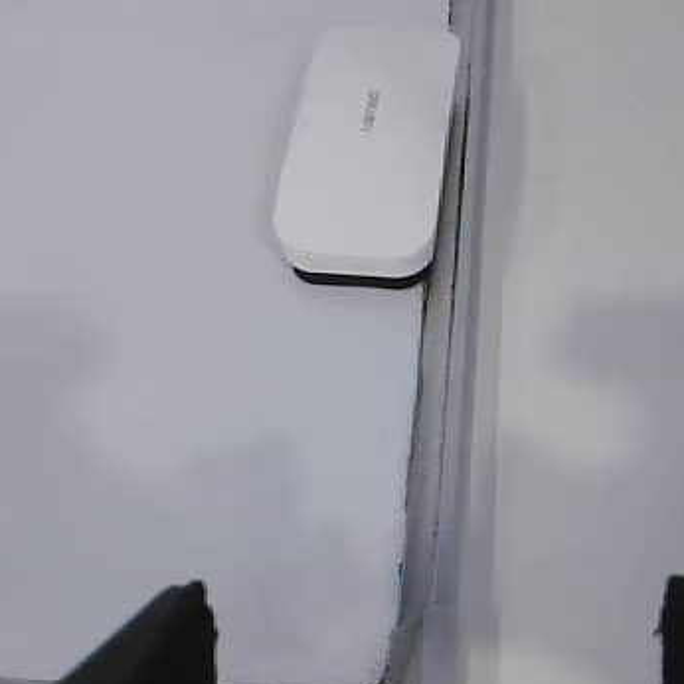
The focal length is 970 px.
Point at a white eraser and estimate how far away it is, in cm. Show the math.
Pixel: (362, 172)
Edges: (289, 144), (444, 164)
Apparent span = √((444 - 289)² + (164 - 144)²) = 156 px
Physical span ≈ 6.1 cm
Distance from the camera = focal length · physical span / apparent span = 970 · 6.1 / 156 = 37.9 cm
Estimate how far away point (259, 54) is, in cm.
44.5
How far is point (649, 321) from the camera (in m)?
0.368
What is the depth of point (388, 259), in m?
0.357
